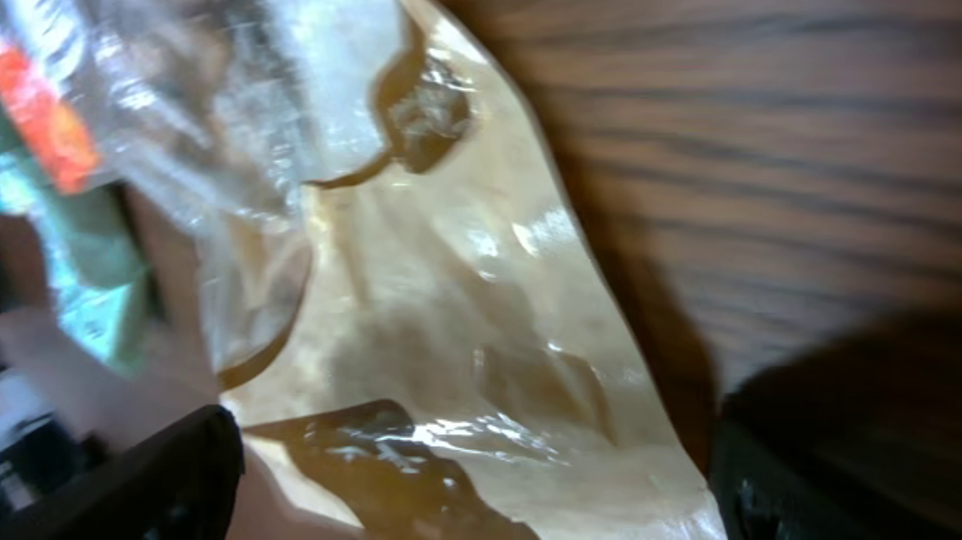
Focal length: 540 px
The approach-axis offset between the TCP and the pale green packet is fifteen centimetres.
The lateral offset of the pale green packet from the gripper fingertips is eighteen centimetres left.
